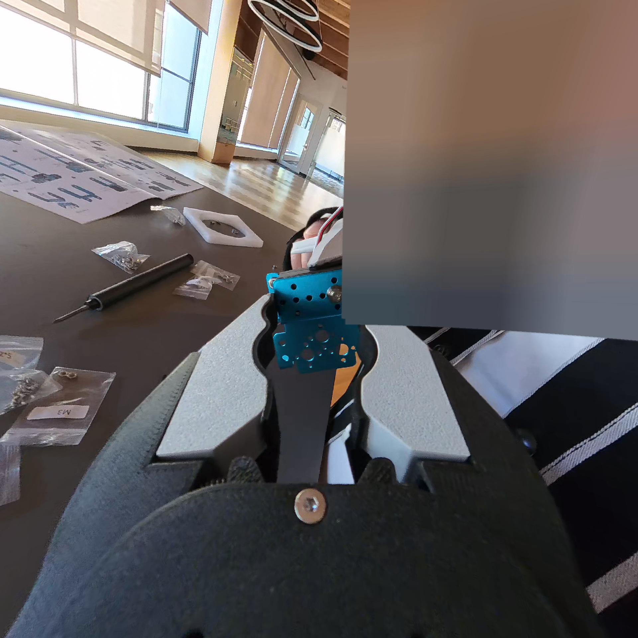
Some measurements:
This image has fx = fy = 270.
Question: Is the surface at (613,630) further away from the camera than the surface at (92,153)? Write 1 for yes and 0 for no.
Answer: 0

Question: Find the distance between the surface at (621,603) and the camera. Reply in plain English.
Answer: Depth: 13.7 centimetres.

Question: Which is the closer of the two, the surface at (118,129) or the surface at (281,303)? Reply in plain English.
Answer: The closer one is the surface at (281,303).

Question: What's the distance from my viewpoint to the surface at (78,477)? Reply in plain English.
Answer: Somewhere near 16.2 centimetres.

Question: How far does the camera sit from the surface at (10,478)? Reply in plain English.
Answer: Depth: 14.9 centimetres.

